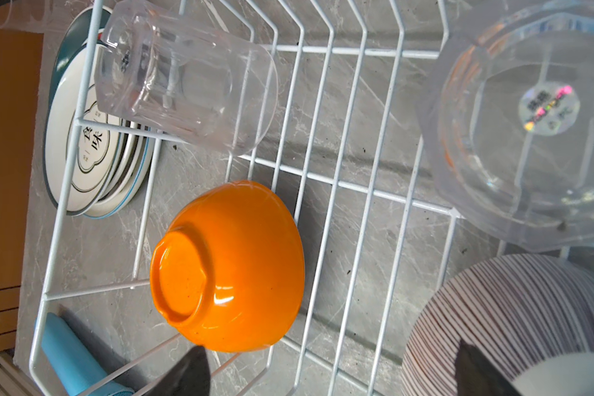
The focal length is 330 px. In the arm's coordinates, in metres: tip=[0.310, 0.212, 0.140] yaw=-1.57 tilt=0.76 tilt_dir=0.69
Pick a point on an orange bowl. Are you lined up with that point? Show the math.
Orange bowl: pixel (228, 256)
Going straight down, the gripper lands at: (434, 279)
Gap right in the picture ≈ -0.102 m
Gap up in the picture ≈ 0.015 m
Picture right, in the arm's axes = (cos(yaw), sin(yaw)) = (cos(-1.57), sin(-1.57)) = (0.001, -1.000)
Picture up, in the arm's axes = (-sin(yaw), cos(yaw)) = (1.000, 0.001)
Move = gap right · picture right + gap up · picture up = -0.102 · (0.001, -1.000) + 0.015 · (1.000, 0.001) = (0.015, 0.102) m
Target = tip + move = (0.310, 0.212) + (0.015, 0.102) = (0.325, 0.314) m
Length of the move = √(0.015² + 0.102²) = 0.103 m
Lined up (within 0.02 m)? 0.103 ≥ 0.02, so no
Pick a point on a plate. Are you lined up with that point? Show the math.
Plate: pixel (99, 143)
Going straight down, the gripper lands at: (434, 279)
Gap right in the picture ≈ -0.348 m
Gap up in the picture ≈ 0.109 m
Picture right, in the arm's axes = (cos(yaw), sin(yaw)) = (cos(-1.57), sin(-1.57)) = (0.001, -1.000)
Picture up, in the arm's axes = (-sin(yaw), cos(yaw)) = (1.000, 0.001)
Move = gap right · picture right + gap up · picture up = -0.348 · (0.001, -1.000) + 0.109 · (1.000, 0.001) = (0.109, 0.348) m
Target = tip + move = (0.310, 0.212) + (0.109, 0.348) = (0.419, 0.560) m
Length of the move = √(0.109² + 0.348²) = 0.365 m
Lined up (within 0.02 m)? 0.365 ≥ 0.02, so no
